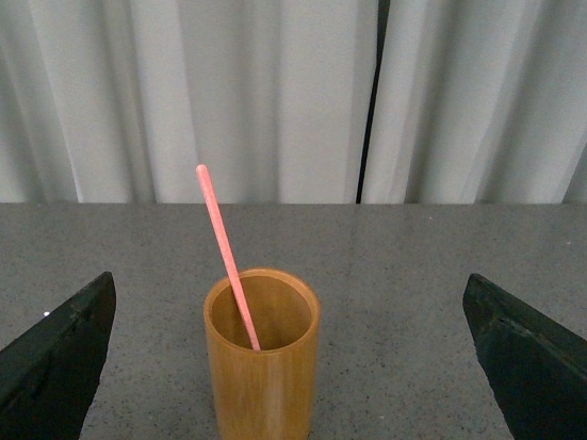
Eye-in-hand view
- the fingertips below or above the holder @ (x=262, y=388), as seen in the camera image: above
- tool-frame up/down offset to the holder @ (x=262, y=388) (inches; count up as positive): -7.2
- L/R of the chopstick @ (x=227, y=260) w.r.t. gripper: left
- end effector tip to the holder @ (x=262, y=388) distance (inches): 8.2
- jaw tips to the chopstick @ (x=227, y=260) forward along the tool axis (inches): 6.8
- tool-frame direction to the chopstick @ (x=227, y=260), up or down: down
